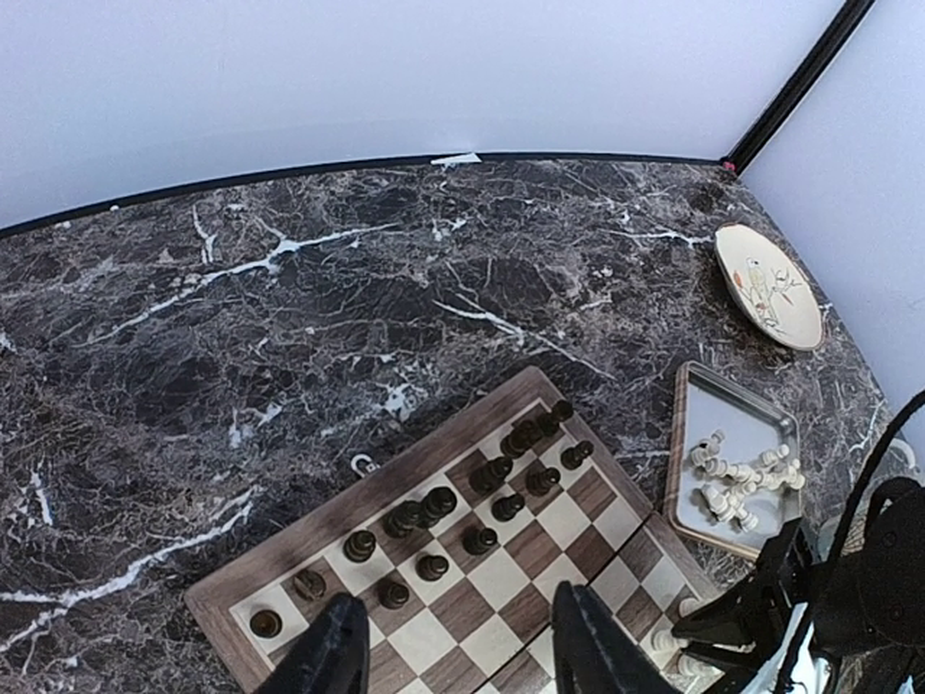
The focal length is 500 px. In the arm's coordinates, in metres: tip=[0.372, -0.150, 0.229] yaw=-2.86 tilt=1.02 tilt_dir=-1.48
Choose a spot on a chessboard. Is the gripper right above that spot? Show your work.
Chessboard: at (467, 632)
Going straight down, the gripper lands at: (357, 624)
Offset right in the picture ~ 0.062 m
Offset up in the picture ~ -0.004 m
Picture right, in the arm's axes = (cos(yaw), sin(yaw)) = (cos(-2.86), sin(-2.86)) = (-0.961, -0.278)
Picture up, in the arm's axes = (-sin(yaw), cos(yaw)) = (0.278, -0.961)
Move = offset right * picture right + offset up * picture up = 0.062 * (-0.961, -0.278) + (-0.004) * (0.278, -0.961) = (-0.061, -0.013) m
Target = tip + move = (0.372, -0.150) + (-0.061, -0.013) = (0.311, -0.163) m
Length of the move = sqrt((-0.061)**2 + (-0.013)**2) = 0.062 m
Lined up (within 0.02 m)? 0.062 >= 0.02, so no
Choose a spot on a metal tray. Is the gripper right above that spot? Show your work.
Metal tray: at (711, 404)
Going straight down, the gripper lands at: (357, 624)
Offset right in the picture ~ 0.324 m
Offset up in the picture ~ 0.183 m
Picture right, in the arm's axes = (cos(yaw), sin(yaw)) = (cos(-2.86), sin(-2.86)) = (-0.961, -0.278)
Picture up, in the arm's axes = (-sin(yaw), cos(yaw)) = (0.278, -0.961)
Move = offset right * picture right + offset up * picture up = 0.324 * (-0.961, -0.278) + 0.183 * (0.278, -0.961) = (-0.260, -0.266) m
Target = tip + move = (0.372, -0.150) + (-0.260, -0.266) = (0.112, -0.416) m
Length of the move = sqrt((-0.260)**2 + (-0.266)**2) = 0.372 m
Lined up (within 0.02 m)? 0.372 >= 0.02, so no
